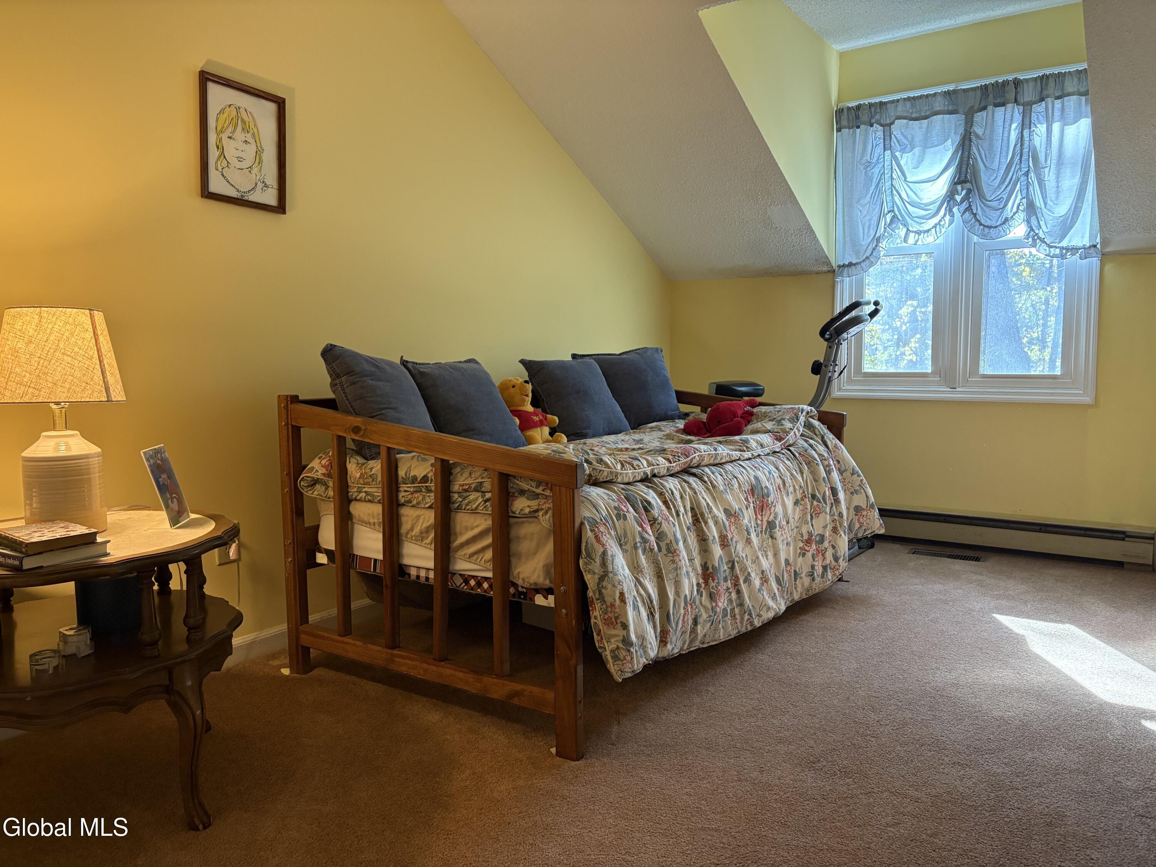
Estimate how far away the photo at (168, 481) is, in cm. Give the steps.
Edges: (151, 447), (181, 524)
Physical size ≈ 18.4 cm
Size in pixels = √((181 - 151)² + (524 - 447)²) = 83 px
Focal length ≈ 870 px
Depth = focal length · physical size / size in pixels = 870 · 18.4 / 83 = 192.9 cm
